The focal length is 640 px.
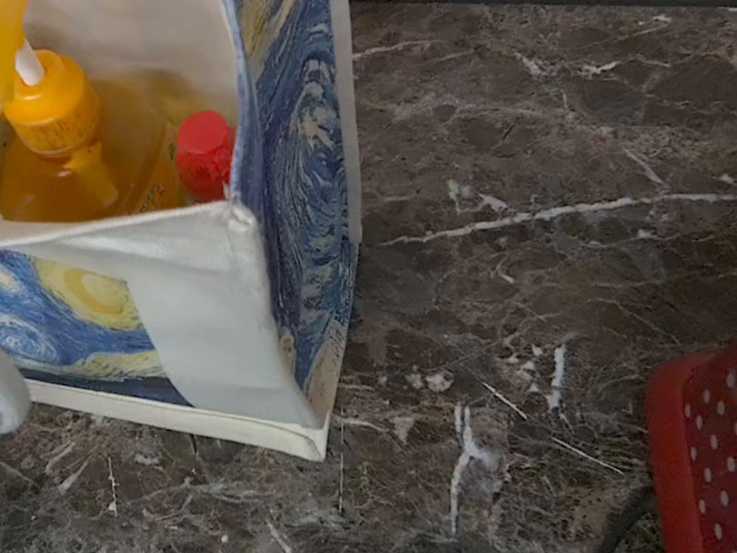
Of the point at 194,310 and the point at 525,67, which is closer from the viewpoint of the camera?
the point at 194,310

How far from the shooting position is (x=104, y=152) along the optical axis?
25.7cm

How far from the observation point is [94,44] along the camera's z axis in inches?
12.50

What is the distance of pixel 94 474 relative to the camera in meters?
0.387

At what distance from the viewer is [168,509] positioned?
38.1 cm

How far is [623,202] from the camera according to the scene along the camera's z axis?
47.7 cm

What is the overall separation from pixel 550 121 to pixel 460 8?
128 mm

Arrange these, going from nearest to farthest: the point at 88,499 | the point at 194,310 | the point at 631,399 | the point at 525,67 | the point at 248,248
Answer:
the point at 248,248
the point at 194,310
the point at 88,499
the point at 631,399
the point at 525,67

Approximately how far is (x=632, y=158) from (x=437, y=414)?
0.742 feet

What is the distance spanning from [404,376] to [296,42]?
250 millimetres

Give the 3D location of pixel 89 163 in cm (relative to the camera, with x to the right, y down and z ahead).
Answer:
(-11.8, -4.4, 25.2)

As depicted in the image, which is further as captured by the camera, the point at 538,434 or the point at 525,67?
the point at 525,67

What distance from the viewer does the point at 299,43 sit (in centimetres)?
21.7

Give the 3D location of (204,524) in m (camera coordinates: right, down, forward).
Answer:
(-0.101, 0.140, 0.379)

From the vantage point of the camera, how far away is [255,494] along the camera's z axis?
0.388 metres

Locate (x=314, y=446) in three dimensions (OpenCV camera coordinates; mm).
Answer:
(-36, 97, 395)

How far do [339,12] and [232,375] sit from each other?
14.0 cm

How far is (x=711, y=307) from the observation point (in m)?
0.446

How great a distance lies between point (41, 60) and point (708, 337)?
406mm

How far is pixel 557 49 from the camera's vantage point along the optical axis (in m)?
0.535

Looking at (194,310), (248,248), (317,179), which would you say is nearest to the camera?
(248,248)

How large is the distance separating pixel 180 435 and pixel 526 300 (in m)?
0.240
